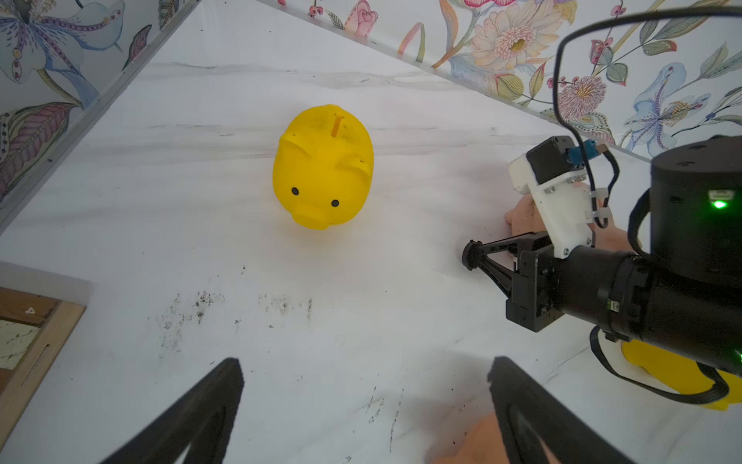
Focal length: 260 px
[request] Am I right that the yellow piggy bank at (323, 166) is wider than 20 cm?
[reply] no
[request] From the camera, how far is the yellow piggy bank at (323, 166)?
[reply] 0.219 m
